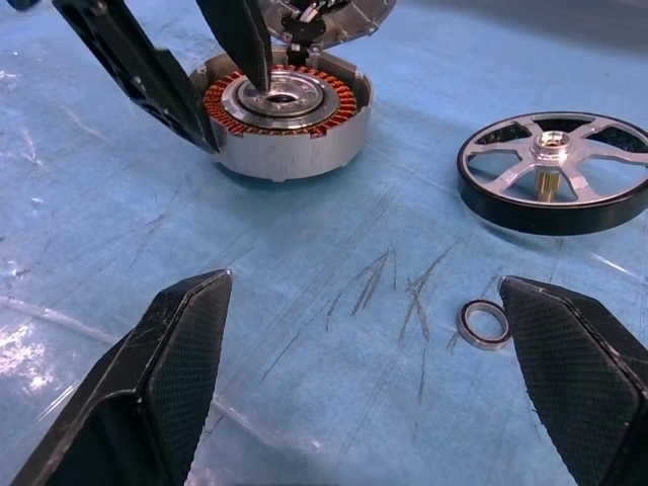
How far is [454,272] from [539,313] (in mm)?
81

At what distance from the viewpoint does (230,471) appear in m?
0.121

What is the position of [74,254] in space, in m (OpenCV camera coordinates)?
(-0.107, 0.004, 0.173)

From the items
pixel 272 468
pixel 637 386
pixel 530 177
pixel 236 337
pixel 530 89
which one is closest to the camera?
pixel 637 386

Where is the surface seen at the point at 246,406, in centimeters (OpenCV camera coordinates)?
(-2.4, 5.4, 13.3)

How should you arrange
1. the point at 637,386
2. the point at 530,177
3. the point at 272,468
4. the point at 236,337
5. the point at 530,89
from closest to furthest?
the point at 637,386
the point at 272,468
the point at 236,337
the point at 530,177
the point at 530,89

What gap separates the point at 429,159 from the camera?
0.723 feet

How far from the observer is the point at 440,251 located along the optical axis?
6.94 inches

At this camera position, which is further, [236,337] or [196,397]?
[236,337]

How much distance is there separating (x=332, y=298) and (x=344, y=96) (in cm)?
11.1

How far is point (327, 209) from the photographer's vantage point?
193mm

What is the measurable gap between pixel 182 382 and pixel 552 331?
75 millimetres

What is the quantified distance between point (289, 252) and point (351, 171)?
64 mm

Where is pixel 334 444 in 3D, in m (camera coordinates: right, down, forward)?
(0.005, 0.063, 0.126)

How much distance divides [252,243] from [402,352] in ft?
0.261

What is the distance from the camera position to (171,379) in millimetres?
68

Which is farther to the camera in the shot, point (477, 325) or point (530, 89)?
point (530, 89)

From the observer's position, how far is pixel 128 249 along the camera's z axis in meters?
0.175

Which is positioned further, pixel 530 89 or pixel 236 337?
pixel 530 89

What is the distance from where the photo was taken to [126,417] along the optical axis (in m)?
0.059

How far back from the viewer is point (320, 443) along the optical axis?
12.6cm

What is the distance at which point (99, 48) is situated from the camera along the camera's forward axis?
0.135 meters

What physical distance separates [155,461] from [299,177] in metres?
0.143
